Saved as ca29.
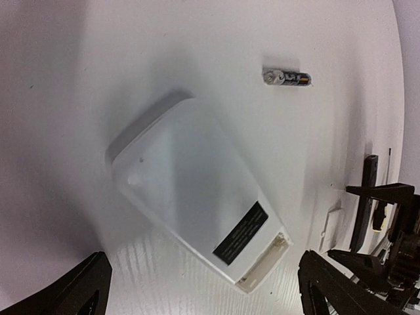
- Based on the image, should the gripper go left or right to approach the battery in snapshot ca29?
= right
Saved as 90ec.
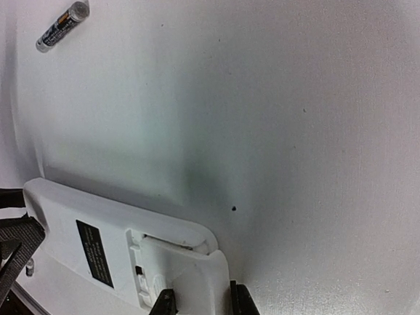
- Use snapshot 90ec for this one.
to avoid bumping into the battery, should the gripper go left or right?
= right
